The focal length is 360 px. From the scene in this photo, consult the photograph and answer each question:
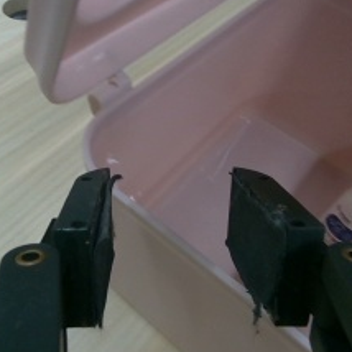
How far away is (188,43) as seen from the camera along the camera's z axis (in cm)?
40.5

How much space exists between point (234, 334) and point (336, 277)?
8.4cm

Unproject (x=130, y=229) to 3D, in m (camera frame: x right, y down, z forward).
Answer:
(-0.017, 0.020, 0.134)

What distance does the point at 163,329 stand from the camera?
0.682 feet

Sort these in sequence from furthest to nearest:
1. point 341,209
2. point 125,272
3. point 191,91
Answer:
point 341,209, point 191,91, point 125,272

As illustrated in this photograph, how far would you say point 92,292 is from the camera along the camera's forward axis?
2.84 inches

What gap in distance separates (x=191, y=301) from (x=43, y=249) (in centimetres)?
9.6

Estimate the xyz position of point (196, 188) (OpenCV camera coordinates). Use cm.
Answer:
(1.5, 0.9, 27.7)

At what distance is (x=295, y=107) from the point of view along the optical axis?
0.996 feet

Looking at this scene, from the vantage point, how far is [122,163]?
0.20m

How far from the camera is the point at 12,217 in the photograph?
242 mm

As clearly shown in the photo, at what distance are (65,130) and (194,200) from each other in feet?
0.41

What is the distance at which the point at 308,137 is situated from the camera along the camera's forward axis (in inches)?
12.24

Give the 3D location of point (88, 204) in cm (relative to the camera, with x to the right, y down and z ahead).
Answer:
(-2.0, 0.7, 8.0)

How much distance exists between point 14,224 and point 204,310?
0.16 m

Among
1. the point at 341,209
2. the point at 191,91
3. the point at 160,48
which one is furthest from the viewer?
the point at 160,48

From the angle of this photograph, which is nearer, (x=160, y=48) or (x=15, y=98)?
(x=15, y=98)

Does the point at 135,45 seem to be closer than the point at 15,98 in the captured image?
Yes

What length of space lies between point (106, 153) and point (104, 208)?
0.09 meters

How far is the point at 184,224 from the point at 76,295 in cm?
18.9

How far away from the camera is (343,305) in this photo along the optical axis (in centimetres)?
6.4

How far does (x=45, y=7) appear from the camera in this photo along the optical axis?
122mm

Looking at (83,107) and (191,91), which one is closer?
(191,91)
